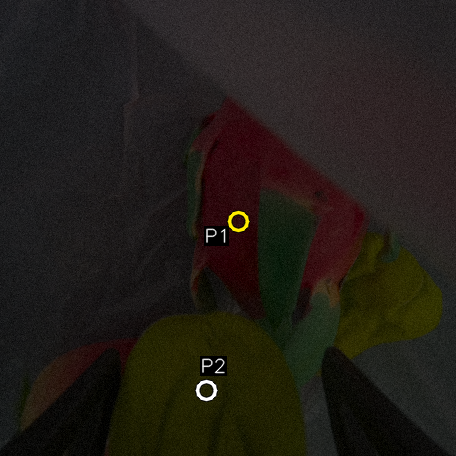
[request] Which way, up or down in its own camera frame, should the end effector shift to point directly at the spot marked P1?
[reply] Up
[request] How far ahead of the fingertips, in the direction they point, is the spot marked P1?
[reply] 3.2 cm
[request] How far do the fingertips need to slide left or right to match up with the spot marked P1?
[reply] Right 0.8 cm
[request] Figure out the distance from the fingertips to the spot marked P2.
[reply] 2.0 cm
